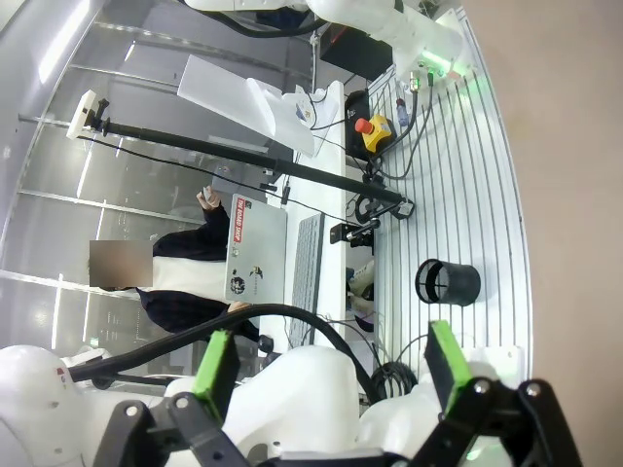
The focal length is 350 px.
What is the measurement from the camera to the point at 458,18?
67.9cm

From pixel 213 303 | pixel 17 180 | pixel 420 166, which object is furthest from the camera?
pixel 17 180

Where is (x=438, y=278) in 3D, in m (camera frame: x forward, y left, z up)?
(0.596, -0.227, -0.070)

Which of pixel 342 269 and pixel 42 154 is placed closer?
pixel 342 269

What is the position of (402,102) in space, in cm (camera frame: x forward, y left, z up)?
(85.2, -23.9, 35.9)

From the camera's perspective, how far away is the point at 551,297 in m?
0.328

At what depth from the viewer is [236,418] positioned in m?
0.344

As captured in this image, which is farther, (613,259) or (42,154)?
(42,154)

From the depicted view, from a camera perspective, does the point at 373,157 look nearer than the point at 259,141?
Yes

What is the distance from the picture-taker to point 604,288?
0.269 metres

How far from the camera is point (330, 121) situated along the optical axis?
3.234ft

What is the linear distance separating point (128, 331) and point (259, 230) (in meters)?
1.635

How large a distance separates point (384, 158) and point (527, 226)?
0.569 meters

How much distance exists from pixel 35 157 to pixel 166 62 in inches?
55.57

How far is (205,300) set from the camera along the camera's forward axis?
1403 mm

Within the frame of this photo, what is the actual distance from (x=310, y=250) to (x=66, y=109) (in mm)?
2475

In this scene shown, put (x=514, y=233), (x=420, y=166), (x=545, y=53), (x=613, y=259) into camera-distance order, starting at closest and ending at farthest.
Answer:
(x=613, y=259)
(x=545, y=53)
(x=514, y=233)
(x=420, y=166)

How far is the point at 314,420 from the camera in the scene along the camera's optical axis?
1.130ft

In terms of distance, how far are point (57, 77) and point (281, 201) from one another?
96.90 inches

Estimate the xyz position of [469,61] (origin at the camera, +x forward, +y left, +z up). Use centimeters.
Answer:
(65.4, -35.1, 39.5)

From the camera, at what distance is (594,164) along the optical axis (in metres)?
0.296

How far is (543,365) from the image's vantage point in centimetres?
31.3

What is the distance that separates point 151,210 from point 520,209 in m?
2.411
